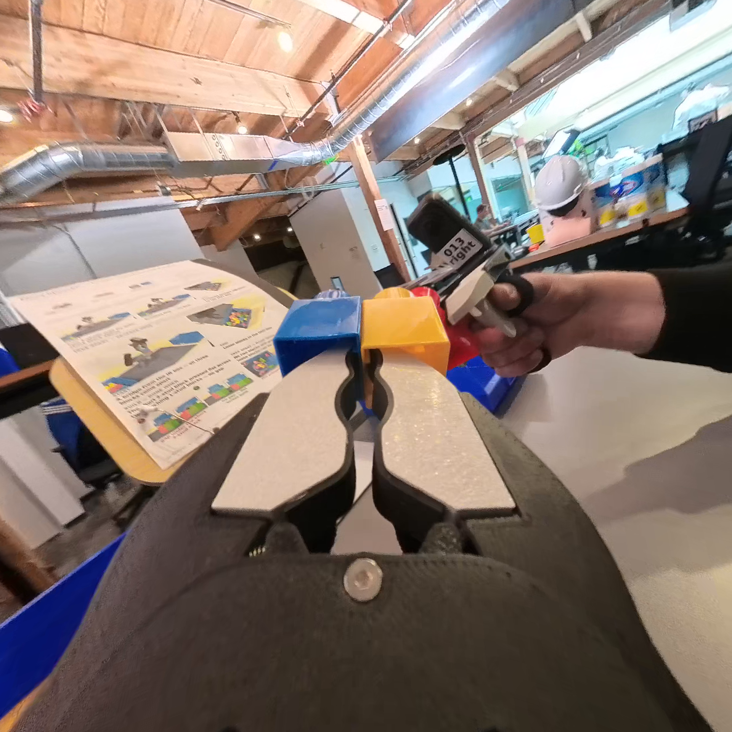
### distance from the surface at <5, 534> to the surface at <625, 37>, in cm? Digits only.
834.9

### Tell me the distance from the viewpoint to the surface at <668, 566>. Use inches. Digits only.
8.4

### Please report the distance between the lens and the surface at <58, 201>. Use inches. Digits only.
124.2

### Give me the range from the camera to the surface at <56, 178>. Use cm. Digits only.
248.7

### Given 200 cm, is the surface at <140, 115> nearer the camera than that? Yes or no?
No

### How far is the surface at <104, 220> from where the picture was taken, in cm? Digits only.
378.9

